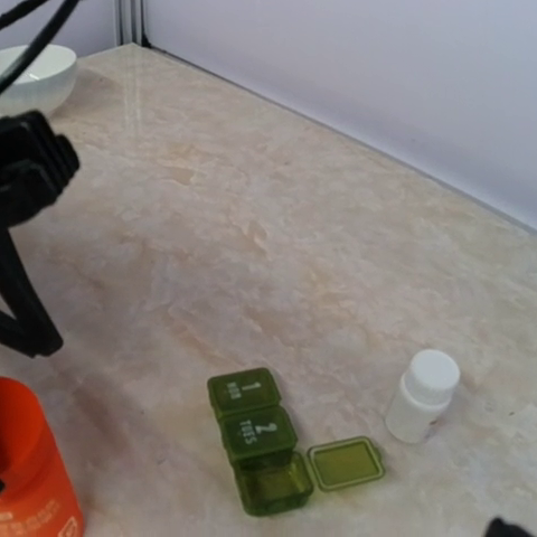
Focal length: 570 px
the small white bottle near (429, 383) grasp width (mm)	31
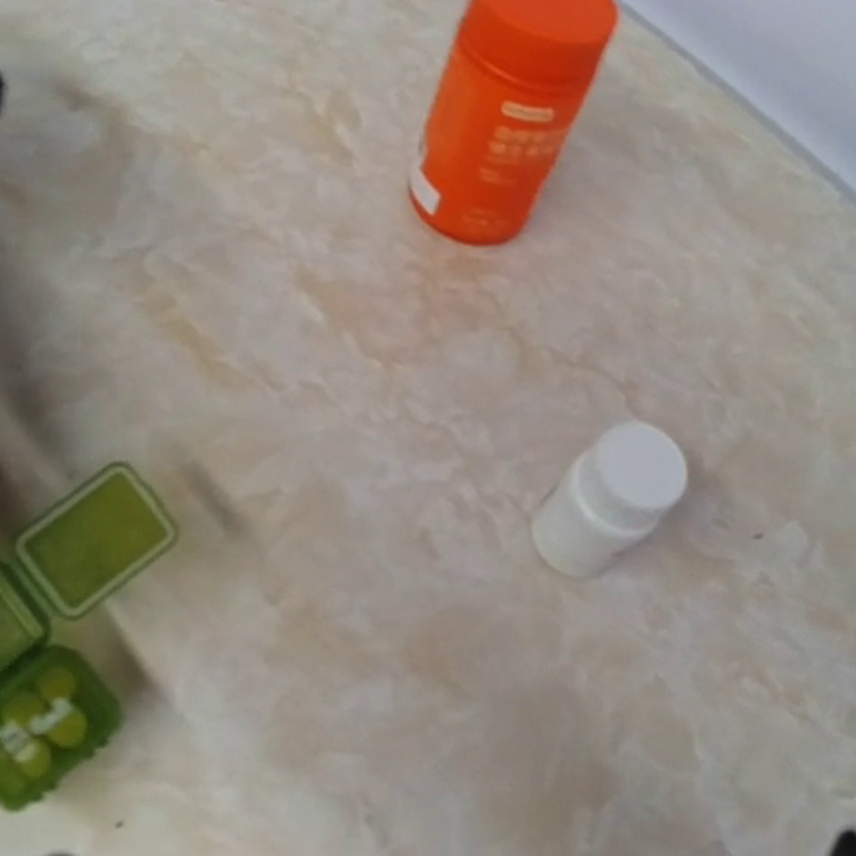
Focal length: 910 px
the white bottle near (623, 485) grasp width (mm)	31
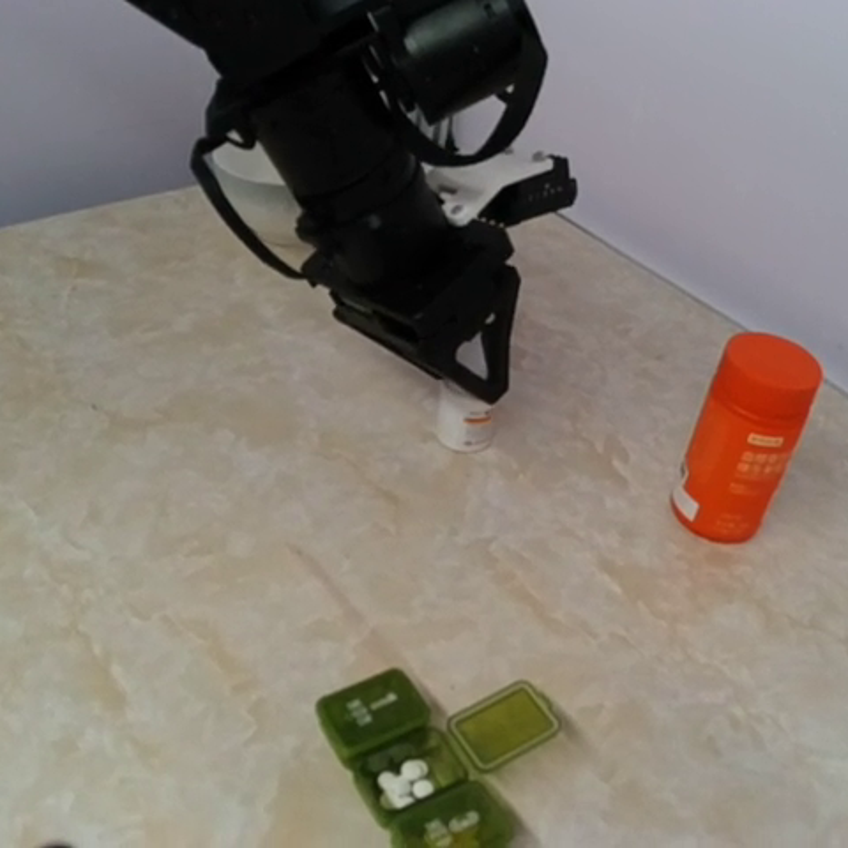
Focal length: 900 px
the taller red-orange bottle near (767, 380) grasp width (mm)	50
